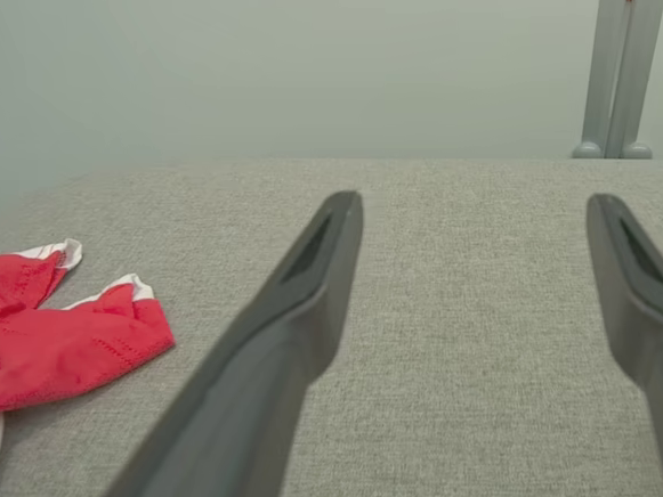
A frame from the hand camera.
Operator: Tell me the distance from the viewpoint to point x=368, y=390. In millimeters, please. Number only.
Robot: 246
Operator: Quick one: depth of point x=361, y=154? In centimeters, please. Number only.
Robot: 75.2
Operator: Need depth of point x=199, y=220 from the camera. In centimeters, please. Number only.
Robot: 37.8
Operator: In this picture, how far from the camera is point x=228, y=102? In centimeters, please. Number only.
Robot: 74.2
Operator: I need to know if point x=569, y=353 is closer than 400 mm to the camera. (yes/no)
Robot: Yes
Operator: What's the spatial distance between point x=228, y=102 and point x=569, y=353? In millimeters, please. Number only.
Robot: 603
